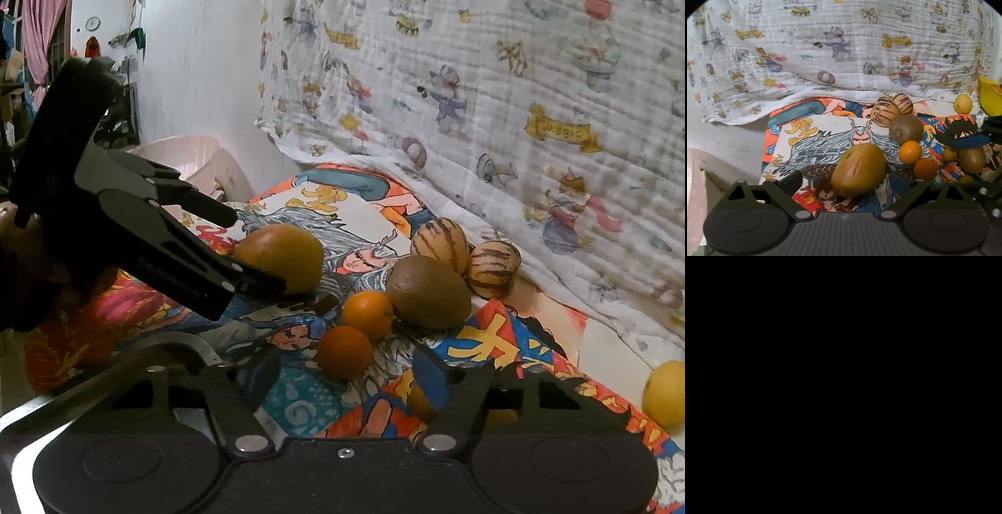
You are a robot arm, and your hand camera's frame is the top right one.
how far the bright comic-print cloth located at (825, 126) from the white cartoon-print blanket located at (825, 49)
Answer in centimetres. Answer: approx. 15.3 centimetres
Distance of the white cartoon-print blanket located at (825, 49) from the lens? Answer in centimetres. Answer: approx. 24.9 centimetres
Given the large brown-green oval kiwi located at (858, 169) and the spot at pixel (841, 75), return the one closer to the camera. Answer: the large brown-green oval kiwi located at (858, 169)
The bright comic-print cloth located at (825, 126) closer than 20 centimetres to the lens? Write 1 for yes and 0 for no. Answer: 0
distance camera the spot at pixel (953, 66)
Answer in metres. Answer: approx. 0.282 metres
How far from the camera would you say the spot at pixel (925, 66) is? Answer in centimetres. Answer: approx. 28.4 centimetres
